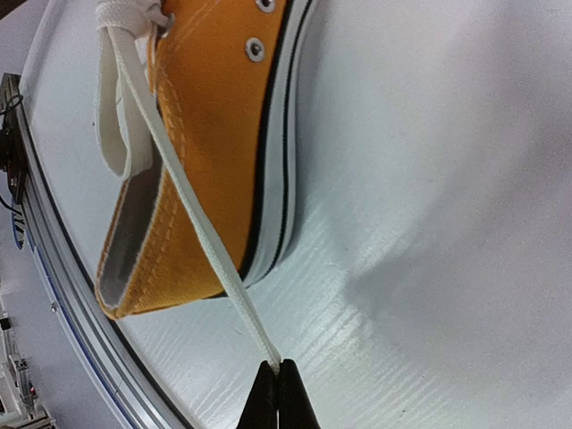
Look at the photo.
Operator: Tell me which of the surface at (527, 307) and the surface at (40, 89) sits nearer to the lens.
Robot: the surface at (527, 307)
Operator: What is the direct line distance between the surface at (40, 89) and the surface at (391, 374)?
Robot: 50.2 centimetres
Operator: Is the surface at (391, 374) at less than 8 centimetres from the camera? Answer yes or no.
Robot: no
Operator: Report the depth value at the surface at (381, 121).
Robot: 11.5 centimetres
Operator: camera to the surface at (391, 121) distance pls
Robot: 11.3 centimetres
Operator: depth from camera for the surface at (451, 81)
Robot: 9.9 centimetres
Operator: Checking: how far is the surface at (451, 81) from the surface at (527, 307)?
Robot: 9.2 centimetres
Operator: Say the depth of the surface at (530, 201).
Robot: 8.8 centimetres
